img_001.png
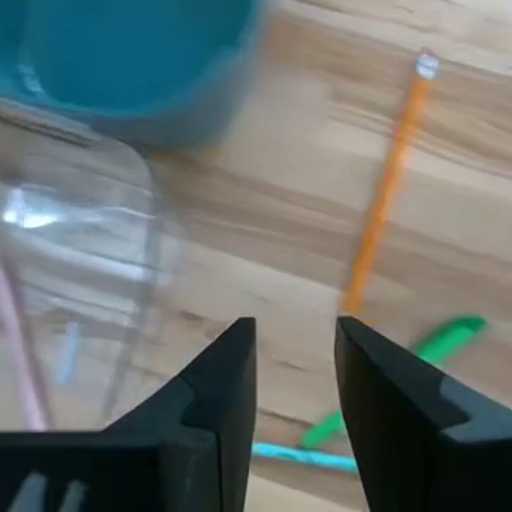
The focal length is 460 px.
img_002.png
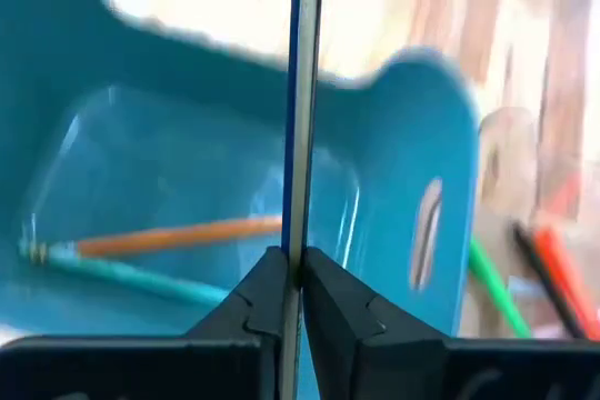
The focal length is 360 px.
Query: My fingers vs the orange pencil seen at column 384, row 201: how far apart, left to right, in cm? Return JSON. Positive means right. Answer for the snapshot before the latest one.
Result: {"right_cm": 7.2}
